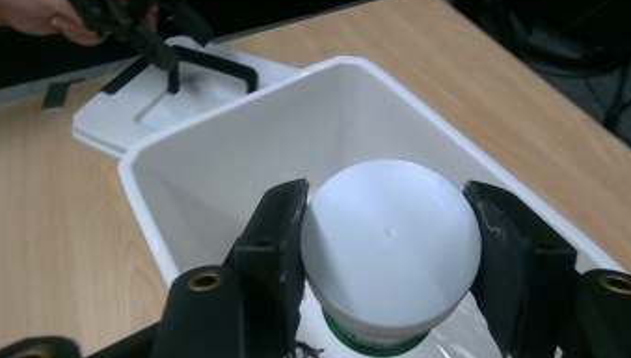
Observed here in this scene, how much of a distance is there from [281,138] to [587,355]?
27.0 centimetres

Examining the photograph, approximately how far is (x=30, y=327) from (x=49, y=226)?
0.302 ft

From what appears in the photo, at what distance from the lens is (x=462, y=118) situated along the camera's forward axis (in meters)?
0.430

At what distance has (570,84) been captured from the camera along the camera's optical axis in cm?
140.2

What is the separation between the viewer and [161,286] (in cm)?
33.0

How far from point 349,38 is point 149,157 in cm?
35.5

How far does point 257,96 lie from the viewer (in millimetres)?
286

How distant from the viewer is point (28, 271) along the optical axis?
34.7 centimetres

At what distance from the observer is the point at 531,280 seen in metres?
0.068

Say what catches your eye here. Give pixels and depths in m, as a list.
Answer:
- small jar [389, 247]: 0.086 m
- white bin [183, 172]: 0.279 m

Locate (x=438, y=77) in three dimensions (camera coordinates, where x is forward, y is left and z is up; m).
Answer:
(0.475, -0.146, 0.120)

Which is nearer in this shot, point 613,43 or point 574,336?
point 574,336

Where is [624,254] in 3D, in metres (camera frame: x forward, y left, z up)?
(0.319, -0.261, -0.063)

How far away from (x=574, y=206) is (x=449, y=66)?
0.734 ft

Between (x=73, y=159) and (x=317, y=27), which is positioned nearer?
(x=73, y=159)

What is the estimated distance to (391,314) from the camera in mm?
80

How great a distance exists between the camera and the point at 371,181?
95 millimetres

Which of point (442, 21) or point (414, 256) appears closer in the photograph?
point (414, 256)
